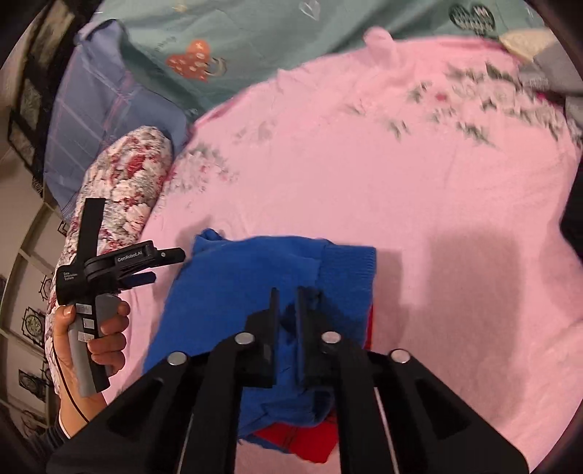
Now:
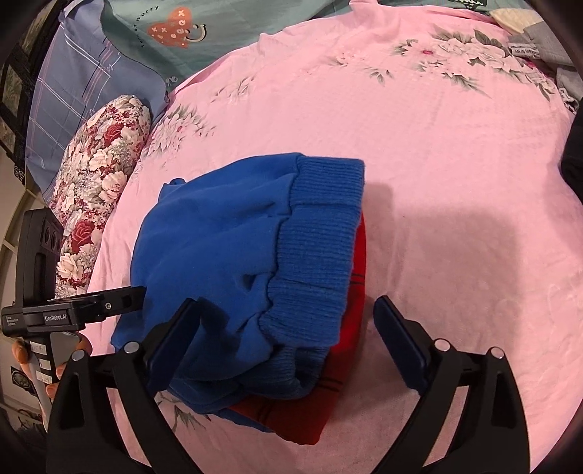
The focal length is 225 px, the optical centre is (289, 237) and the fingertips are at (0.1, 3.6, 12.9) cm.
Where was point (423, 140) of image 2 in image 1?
[436, 205]
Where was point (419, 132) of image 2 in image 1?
[432, 197]
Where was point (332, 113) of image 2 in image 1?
[351, 172]
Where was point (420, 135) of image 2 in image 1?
[433, 200]
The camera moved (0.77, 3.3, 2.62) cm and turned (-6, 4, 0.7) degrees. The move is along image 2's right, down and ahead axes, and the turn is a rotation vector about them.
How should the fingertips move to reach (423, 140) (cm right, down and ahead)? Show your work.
In image 1: (436, 205)
Lens distortion: too large to triangulate
Estimated depth: about 15.0 cm
Right of the camera: about 11.3 cm
Down from the camera: about -8.1 cm
From the fingertips = (right, down, depth) - fingertips = (11.3, -8.1, 15.0) - (0.1, 3.6, 12.9) = (11.2, -11.7, 2.1) cm
Between the fingers? no
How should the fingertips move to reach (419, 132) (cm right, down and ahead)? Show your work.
In image 1: (432, 197)
Lens distortion: too large to triangulate
Estimated depth: about 15.4 cm
Right of the camera: about 11.2 cm
Down from the camera: about -9.0 cm
From the fingertips = (right, down, depth) - fingertips = (11.2, -9.0, 15.4) - (0.1, 3.6, 12.9) = (11.1, -12.6, 2.5) cm
Between the fingers? no
